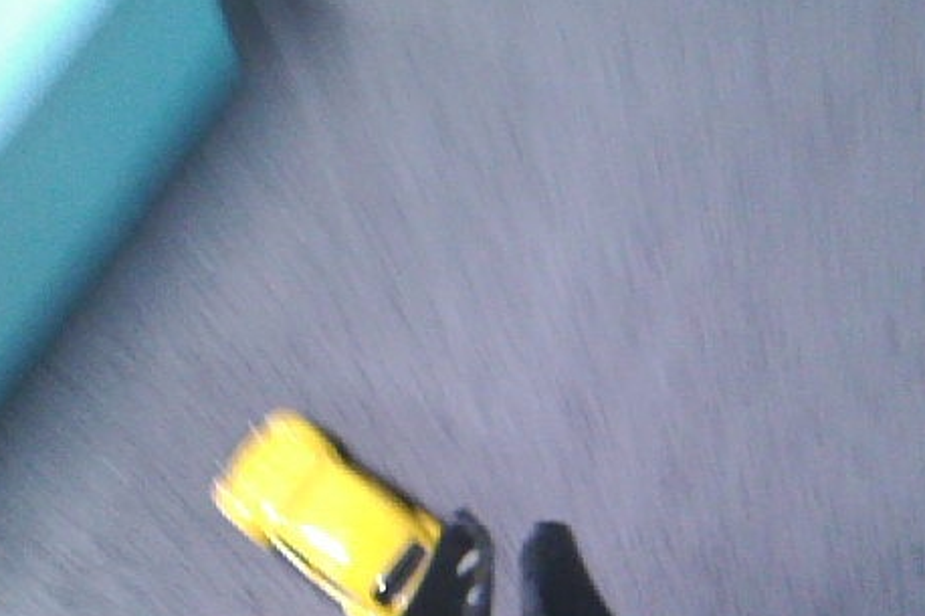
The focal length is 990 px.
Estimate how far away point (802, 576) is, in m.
0.391
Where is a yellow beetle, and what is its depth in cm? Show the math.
Location: (291, 493)
Edge pixels: (295, 564), (362, 476)
Apparent size = √((362 − 295)² + (564 − 476)²) = 111 px
Real size ≈ 4.1 cm
Depth = focal length × real size / apparent size = 990 × 4.1 / 111 = 36.6 cm
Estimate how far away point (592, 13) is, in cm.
51.7
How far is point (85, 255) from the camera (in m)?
0.444
